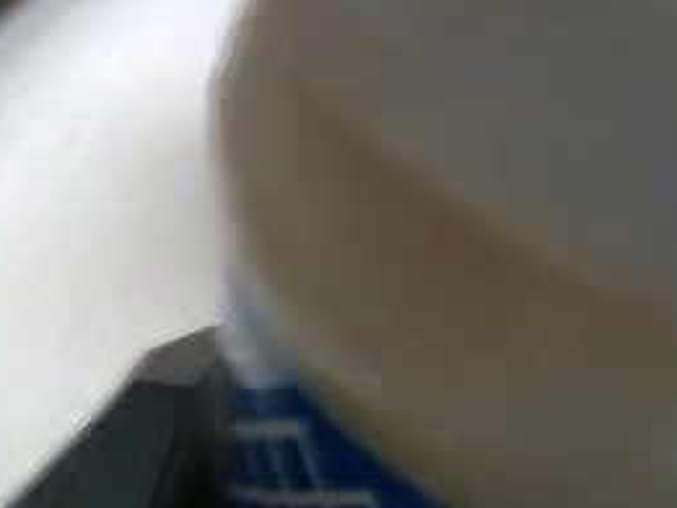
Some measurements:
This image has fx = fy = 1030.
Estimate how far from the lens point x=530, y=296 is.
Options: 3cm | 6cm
6cm
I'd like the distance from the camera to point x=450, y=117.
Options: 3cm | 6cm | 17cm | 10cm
6cm
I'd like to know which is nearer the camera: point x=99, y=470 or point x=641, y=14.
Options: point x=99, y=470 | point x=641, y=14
point x=641, y=14
